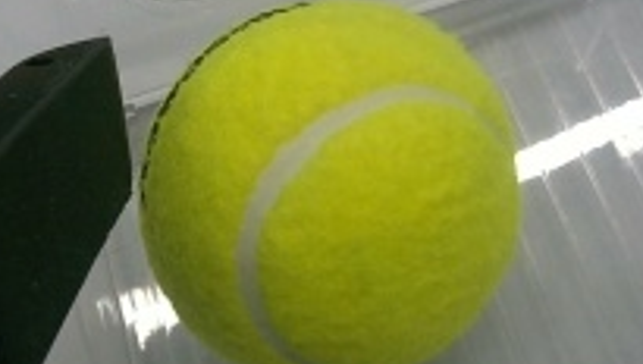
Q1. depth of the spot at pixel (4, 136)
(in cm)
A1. Approx. 7.4 cm

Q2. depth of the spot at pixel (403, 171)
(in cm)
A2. Approx. 9.2 cm

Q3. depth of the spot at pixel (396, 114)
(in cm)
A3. Approx. 9.3 cm

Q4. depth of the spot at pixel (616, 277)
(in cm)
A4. Approx. 14.6 cm

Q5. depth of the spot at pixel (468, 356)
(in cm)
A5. Approx. 14.5 cm

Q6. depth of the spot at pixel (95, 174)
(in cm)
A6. Approx. 9.1 cm

